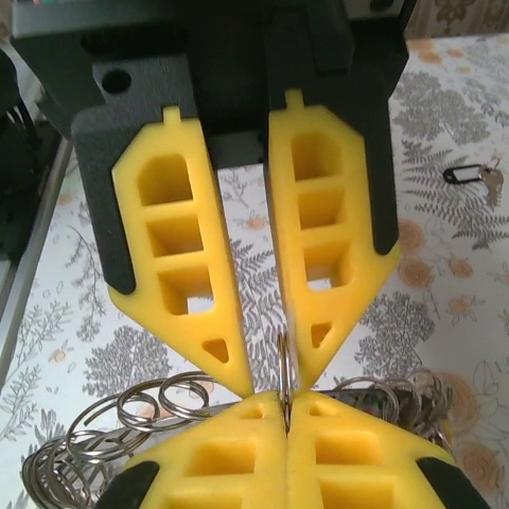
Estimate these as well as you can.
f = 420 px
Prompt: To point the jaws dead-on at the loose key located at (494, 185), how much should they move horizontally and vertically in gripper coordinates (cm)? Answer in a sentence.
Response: It's 21.3 centimeters right and 3.9 centimeters down in the gripper's frame.

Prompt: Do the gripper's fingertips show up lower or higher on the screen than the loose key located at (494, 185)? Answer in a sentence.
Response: In the photo, the gripper's fingertips appear lower than the loose key located at (494, 185).

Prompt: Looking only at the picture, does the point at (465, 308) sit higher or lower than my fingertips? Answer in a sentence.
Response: In the picture, the point at (465, 308) appears higher than the fingertips.

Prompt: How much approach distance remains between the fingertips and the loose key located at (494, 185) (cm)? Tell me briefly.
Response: Roughly 32.8 centimeters.

